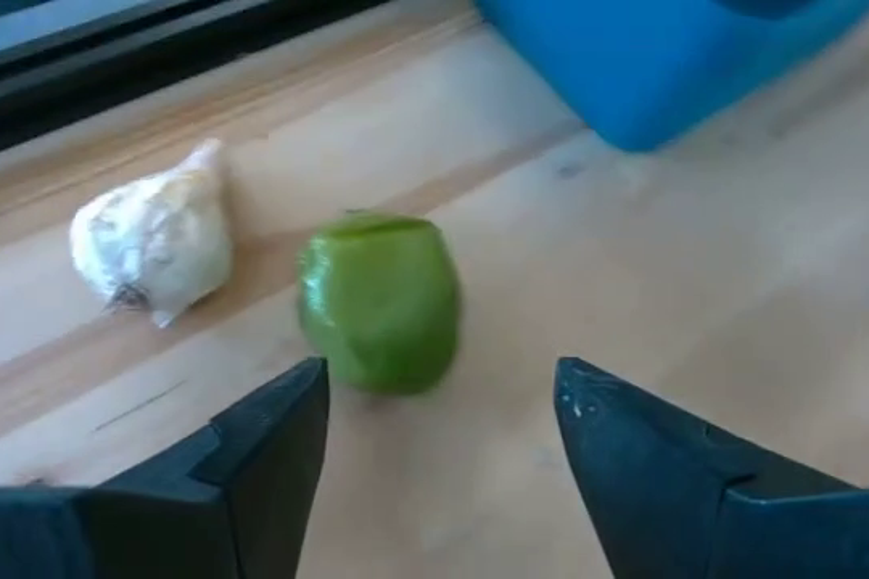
To move the garlic bulb to the centre of the picture, should it be slid left or right? -> right
If the image were rotated 180 degrees, which side would the blue basket at pixel (649, 63) be on, right or left? -> left
